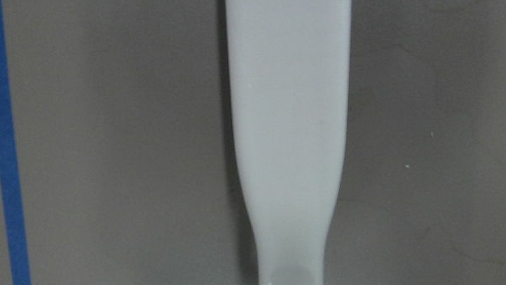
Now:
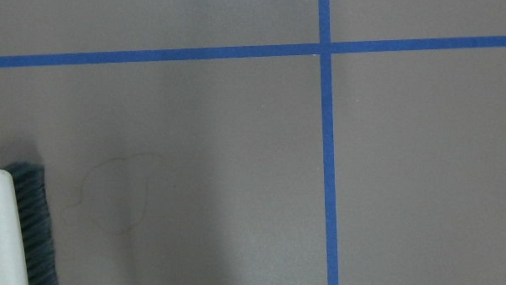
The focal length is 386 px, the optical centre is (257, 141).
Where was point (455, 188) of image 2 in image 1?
out of view
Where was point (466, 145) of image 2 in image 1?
out of view
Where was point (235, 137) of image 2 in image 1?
out of view
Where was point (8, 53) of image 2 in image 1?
out of view
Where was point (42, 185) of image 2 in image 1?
out of view
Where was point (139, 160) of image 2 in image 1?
out of view
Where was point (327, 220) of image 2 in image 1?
out of view
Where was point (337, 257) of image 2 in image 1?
out of view
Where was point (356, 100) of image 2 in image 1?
out of view
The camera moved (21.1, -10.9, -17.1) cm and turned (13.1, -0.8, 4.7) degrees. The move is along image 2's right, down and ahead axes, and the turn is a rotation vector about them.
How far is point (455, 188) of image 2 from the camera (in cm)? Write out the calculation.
Same point in image 1: out of view, so can't triangulate
Estimated depth ≈ 35.2 cm
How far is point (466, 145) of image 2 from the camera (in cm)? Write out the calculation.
Same point in image 1: out of view, so can't triangulate
Estimated depth ≈ 35.1 cm
